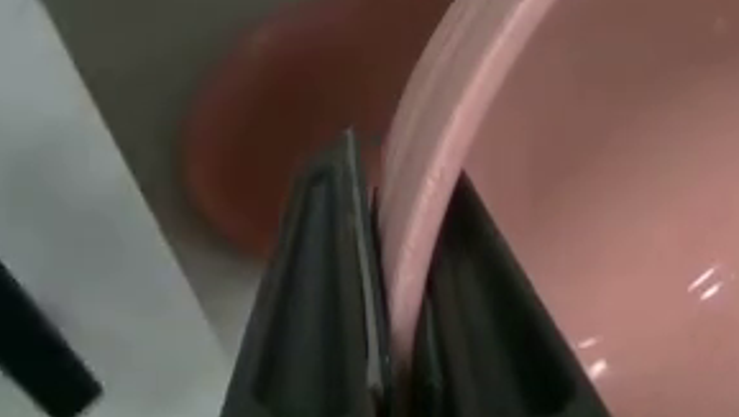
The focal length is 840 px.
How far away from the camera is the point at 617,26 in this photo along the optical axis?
0.456 feet

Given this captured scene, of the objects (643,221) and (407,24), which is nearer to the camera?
(643,221)

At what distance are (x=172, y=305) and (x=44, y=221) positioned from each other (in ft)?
0.200

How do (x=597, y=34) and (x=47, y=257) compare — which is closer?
(x=597, y=34)

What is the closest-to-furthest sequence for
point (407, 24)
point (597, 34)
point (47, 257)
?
point (597, 34), point (47, 257), point (407, 24)

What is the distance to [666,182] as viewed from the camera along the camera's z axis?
16.0 centimetres

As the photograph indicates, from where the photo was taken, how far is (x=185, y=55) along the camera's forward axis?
1.716ft

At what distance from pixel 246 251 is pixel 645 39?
0.971 ft

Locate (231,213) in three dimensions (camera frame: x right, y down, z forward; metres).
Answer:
(-0.070, 0.003, 0.424)

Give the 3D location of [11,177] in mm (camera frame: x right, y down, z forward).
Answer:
(-75, -6, 173)

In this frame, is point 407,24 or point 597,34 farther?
point 407,24

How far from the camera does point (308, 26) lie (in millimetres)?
491

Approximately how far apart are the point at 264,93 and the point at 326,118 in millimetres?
42

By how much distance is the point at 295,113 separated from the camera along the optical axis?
457 mm

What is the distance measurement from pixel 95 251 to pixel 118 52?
0.356m

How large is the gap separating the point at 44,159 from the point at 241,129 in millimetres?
278

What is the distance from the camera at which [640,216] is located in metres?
0.160

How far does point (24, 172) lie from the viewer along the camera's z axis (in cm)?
17.5

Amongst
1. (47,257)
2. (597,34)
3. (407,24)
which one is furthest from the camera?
(407,24)

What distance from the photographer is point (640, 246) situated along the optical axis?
16.2 centimetres

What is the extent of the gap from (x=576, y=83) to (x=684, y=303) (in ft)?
0.171

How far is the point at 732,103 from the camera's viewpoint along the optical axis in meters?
0.157

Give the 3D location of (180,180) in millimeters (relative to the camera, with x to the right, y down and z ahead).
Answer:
(-102, -15, 449)
